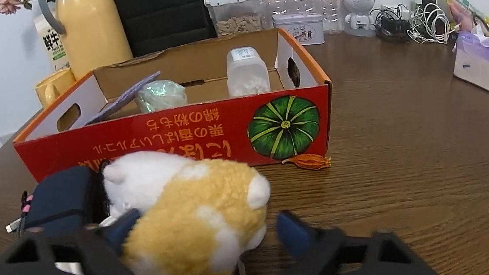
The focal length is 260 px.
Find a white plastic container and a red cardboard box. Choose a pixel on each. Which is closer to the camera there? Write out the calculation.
White plastic container: at (246, 73), depth ≈ 26.8 cm
Red cardboard box: at (174, 140), depth ≈ 21.7 cm
Comparison: 21.7 < 26.8
Closer: red cardboard box
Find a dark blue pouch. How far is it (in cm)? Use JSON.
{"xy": [62, 196], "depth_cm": 19.9}
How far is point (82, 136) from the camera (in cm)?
22.0
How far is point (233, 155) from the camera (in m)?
0.223
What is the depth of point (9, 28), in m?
0.695
